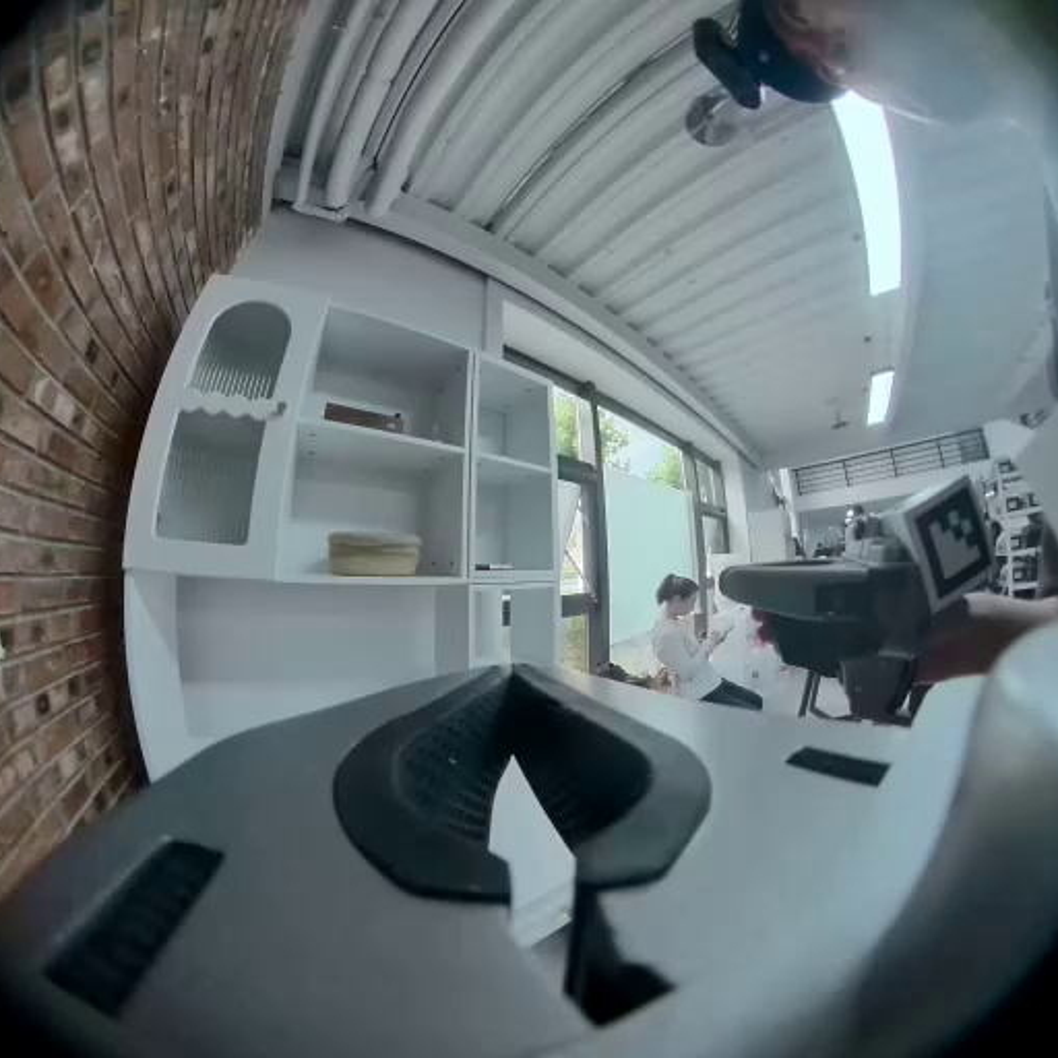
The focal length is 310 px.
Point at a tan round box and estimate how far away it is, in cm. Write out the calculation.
Location: (375, 552)
Edge pixels: (329, 553), (418, 553)
Span in the image = 418 - 329 = 89 px
Physical span ≈ 19.5 cm
Distance = focal length × physical span / span in the image = 310 × 19.5 / 89 = 67.9 cm
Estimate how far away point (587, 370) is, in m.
1.917
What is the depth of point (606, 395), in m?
2.207
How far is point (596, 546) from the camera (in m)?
1.855
